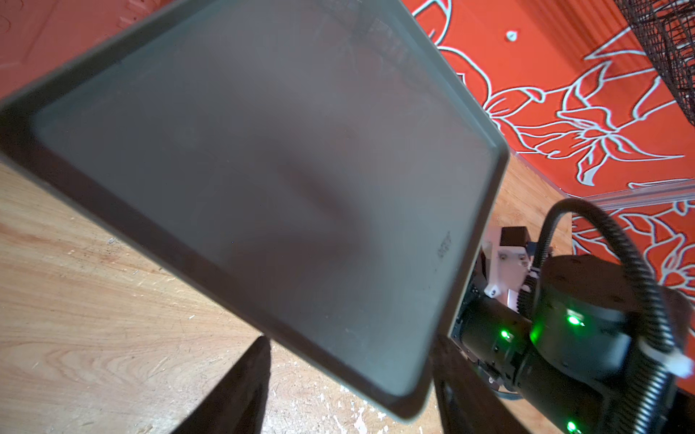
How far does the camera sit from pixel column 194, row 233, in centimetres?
approximately 9.7 centimetres

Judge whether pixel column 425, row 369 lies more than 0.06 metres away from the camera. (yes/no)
yes

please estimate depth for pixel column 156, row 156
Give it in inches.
approximately 3.8 inches

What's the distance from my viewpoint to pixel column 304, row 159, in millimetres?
approximately 126 millimetres

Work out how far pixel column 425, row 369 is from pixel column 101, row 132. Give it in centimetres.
approximately 17.7 centimetres

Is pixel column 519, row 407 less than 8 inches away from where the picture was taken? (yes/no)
no

